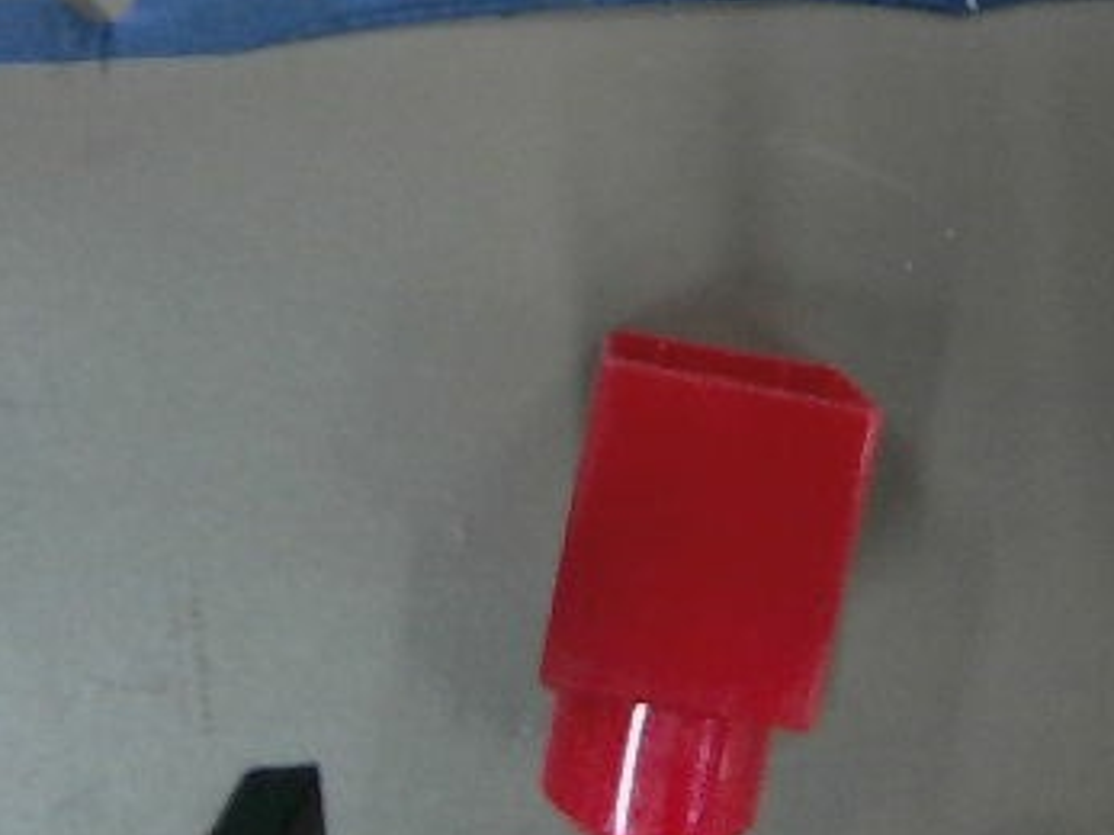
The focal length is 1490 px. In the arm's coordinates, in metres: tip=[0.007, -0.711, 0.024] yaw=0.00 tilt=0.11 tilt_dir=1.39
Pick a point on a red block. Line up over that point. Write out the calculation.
Red block: pixel (723, 480)
Going straight down, the gripper lands at: (765, 768)
Offset right in the image ≈ -0.004 m
Offset up in the image ≈ 0.033 m
Image right, in the arm's axes = (cos(yaw), sin(yaw)) = (cos(0.00), sin(0.00)) = (1.000, 0.000)
Image up, in the arm's axes = (-sin(yaw), cos(yaw)) = (0.000, 1.000)
Move = offset right * image right + offset up * image up = -0.004 * (1.000, 0.000) + 0.033 * (0.000, 1.000) = (-0.004, 0.033) m
New position = tip + move = (0.007, -0.711) + (-0.004, 0.033) = (0.003, -0.678) m
Distance to move = sqrt((-0.004)^2 + 0.033^2) = 0.033 m
Lined up to begin with (within 0.02 m)? 0.033 >= 0.02, so no
